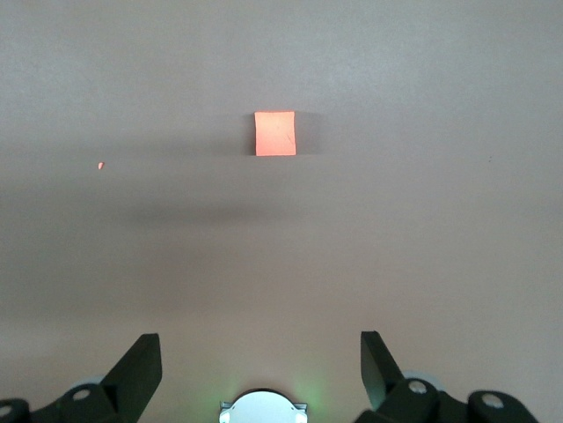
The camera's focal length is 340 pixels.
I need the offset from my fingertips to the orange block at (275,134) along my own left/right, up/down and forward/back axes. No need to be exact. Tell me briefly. 0.00 m right, 0.13 m up and 0.35 m forward to get there.
